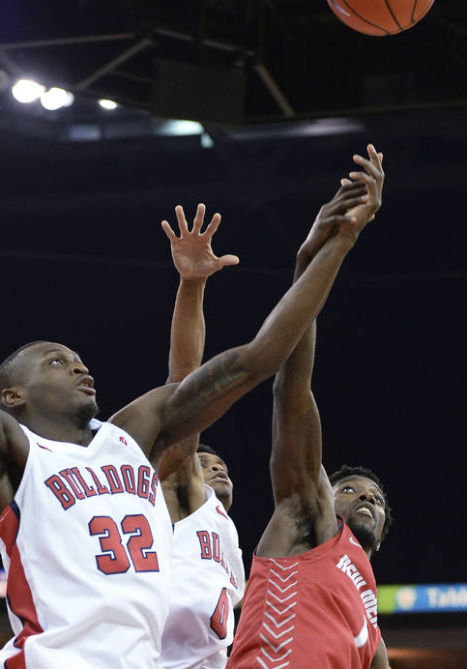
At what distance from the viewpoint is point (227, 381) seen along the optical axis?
12.1ft

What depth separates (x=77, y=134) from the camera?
728 inches

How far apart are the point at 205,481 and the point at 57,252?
1569 centimetres

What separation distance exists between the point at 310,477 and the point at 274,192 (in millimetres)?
13477

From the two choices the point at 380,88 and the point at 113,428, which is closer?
the point at 113,428

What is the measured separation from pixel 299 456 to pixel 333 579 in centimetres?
40

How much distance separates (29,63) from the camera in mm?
9740

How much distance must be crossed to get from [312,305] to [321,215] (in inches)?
12.6

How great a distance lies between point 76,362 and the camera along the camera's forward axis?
3.79 metres

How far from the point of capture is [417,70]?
10120 mm

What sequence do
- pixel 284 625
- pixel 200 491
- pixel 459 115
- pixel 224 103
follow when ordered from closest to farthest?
pixel 284 625 < pixel 200 491 < pixel 224 103 < pixel 459 115

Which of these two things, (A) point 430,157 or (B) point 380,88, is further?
(A) point 430,157

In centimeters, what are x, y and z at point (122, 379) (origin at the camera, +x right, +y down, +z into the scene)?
(-184, 74, 2157)

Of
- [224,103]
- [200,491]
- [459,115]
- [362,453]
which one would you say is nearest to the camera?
[200,491]

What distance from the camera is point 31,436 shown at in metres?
3.54

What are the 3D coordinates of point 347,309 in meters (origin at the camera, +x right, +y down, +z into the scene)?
(1.85, -0.40, 21.20)

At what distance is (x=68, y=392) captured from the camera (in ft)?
12.2

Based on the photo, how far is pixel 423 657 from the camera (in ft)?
84.6

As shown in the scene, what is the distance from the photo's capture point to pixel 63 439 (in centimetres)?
368

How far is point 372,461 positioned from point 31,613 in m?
18.2

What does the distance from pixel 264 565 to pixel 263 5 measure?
6.90m

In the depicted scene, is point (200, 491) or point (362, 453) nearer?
point (200, 491)

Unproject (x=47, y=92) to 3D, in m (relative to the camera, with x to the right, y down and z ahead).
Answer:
(-1.94, -2.53, 13.79)
